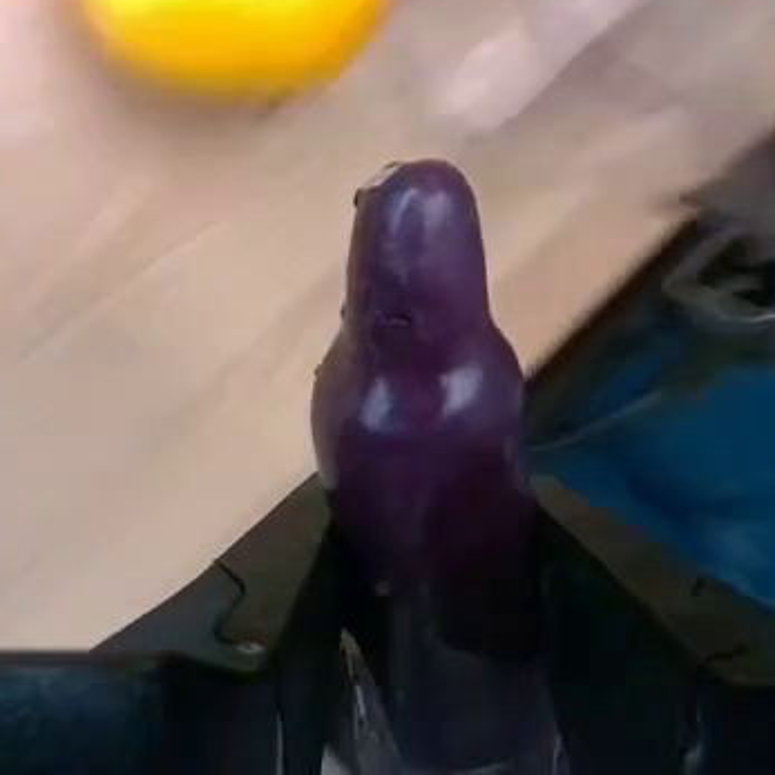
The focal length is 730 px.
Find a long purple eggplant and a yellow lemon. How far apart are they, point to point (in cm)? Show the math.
Long purple eggplant: at (416, 405), depth ≈ 7.4 cm
Yellow lemon: at (237, 34), depth ≈ 14.0 cm
Difference in the image plane ≈ 7.5 cm
Depth difference = 14.0 - 7.4 = 6.6 cm
Total distance = √(difference in the image plane² + depth difference²) = √(7.5² + 6.6²) = 10.0 cm
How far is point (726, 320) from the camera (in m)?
0.281
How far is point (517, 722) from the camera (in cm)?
8.9
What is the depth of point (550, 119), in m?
0.231
